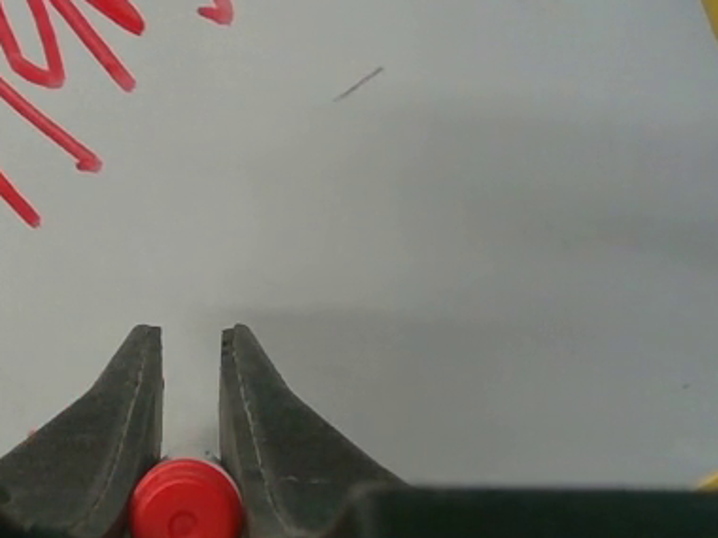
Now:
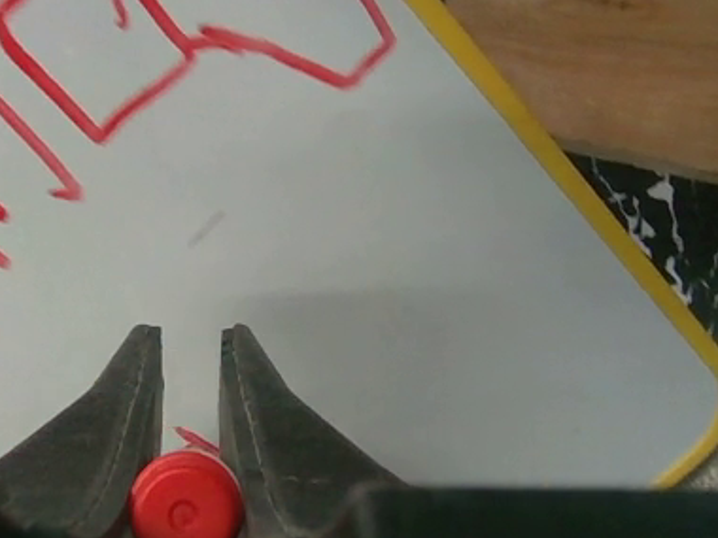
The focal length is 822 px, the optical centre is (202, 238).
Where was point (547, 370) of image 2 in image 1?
[679, 311]
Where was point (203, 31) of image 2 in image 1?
out of view
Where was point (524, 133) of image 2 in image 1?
out of view
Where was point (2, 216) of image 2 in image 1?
[138, 28]
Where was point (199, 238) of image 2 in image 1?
[349, 93]
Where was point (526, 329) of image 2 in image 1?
[670, 260]
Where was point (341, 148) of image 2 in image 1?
[528, 13]
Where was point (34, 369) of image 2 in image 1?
[137, 216]
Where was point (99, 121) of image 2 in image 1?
out of view
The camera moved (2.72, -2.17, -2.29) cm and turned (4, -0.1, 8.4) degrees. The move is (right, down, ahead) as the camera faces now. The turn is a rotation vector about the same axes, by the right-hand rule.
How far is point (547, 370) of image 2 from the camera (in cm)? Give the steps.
Match in image 1: (679, 311)
Lens distortion: small
With the camera's turn undone = (679, 311) rotated by (-4, 0.1, -8.4) degrees = (693, 298)
Disparity in x = 693 - 547 = 146 px
Pixels from centre = 693 - 202 = 491 px
Depth = (focal length × move right - pixels from centre × move ahead) / disparity = (822 × 2.72 - 491 × (-2.29)) / 146 = (2235.84 - (-1124.39)) / 146 = 3360.23 / 146 = 23.0 cm
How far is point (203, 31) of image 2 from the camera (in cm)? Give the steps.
Match in image 1: out of view, so can't triangulate
Depth ≈ 17.3 cm
